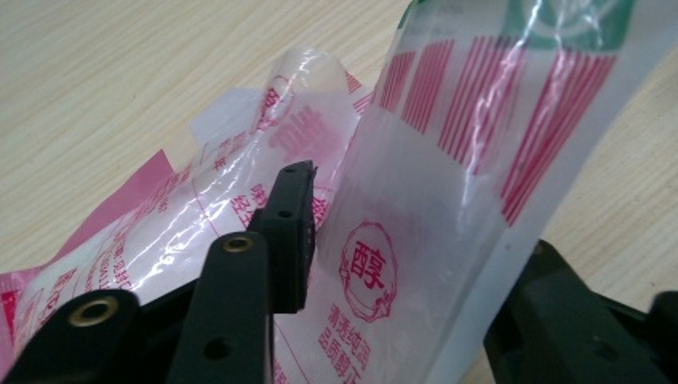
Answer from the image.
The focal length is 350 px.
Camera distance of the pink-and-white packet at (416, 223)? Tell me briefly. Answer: I'd say 0.068 m.
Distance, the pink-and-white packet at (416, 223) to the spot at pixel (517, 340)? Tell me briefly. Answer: The distance is about 0.027 m.
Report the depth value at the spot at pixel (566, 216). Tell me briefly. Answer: 0.120 m from the camera.
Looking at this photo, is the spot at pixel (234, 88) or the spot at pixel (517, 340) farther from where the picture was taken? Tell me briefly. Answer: The more distant is the spot at pixel (234, 88).
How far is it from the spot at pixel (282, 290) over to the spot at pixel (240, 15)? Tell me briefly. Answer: My estimate is 0.193 m.
